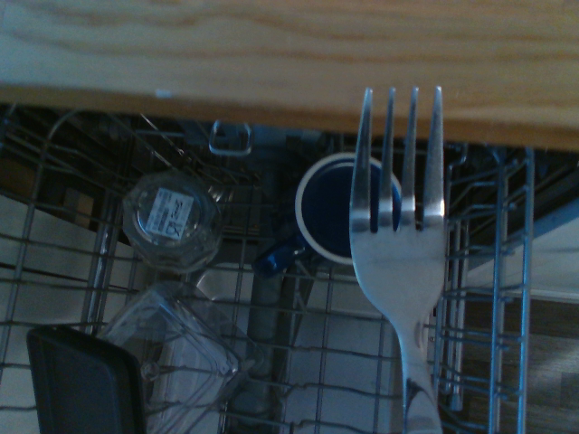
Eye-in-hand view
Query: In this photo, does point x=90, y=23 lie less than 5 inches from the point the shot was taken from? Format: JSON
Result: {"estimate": false}
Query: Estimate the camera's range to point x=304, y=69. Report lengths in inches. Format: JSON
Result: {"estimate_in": 9.9}
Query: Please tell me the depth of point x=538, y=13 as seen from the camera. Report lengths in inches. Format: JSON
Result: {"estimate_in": 9.8}
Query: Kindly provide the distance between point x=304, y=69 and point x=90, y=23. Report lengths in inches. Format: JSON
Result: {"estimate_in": 4.3}
